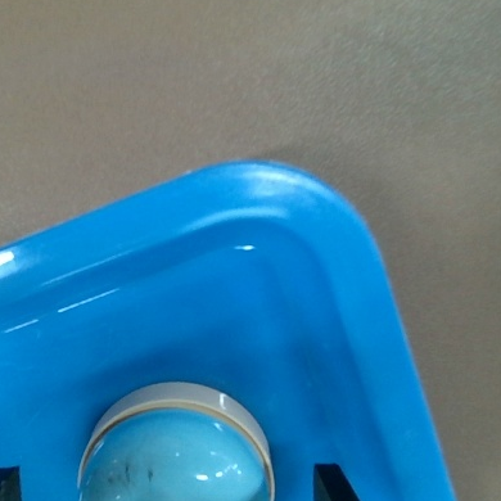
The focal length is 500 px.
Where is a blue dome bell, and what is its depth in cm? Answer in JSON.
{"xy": [177, 491], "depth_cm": 13.4}
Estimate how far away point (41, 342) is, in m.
0.164
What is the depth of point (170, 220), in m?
0.123
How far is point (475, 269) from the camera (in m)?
0.157
